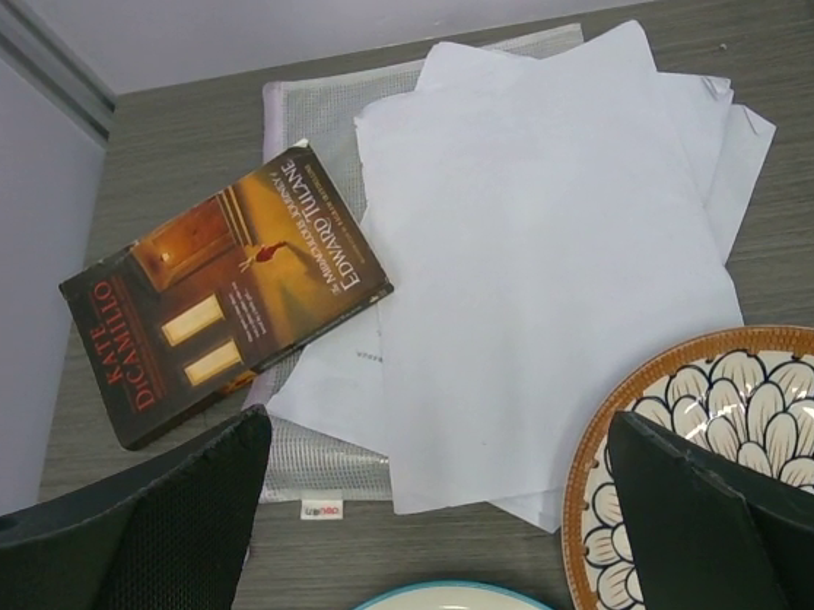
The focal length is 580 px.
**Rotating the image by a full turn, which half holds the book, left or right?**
Left.

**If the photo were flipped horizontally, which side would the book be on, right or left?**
Right.

